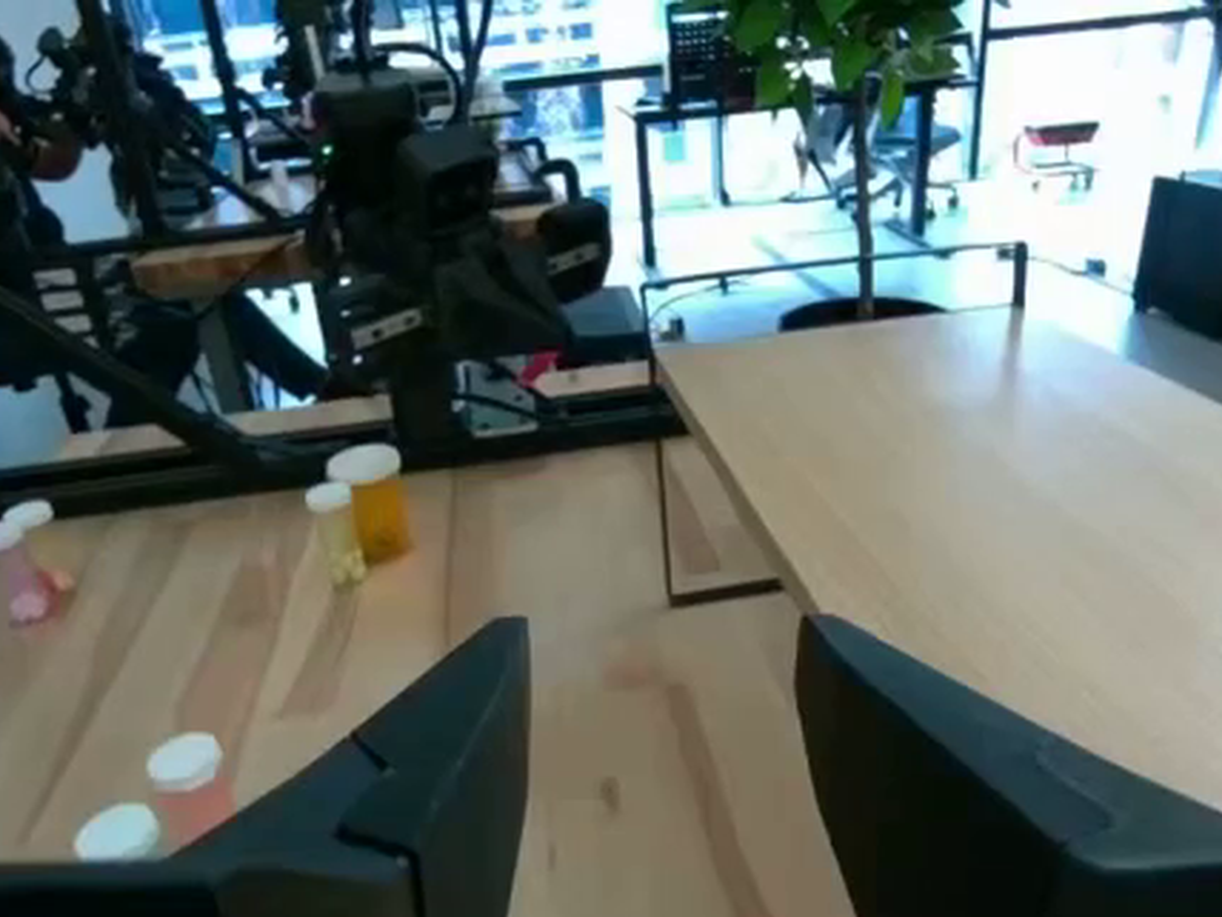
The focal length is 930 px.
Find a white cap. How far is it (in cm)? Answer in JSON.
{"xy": [118, 838], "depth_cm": 31.9}
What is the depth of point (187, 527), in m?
0.672
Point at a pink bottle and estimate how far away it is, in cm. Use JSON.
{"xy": [192, 804], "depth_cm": 35.2}
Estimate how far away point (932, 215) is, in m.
4.596
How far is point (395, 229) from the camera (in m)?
0.536
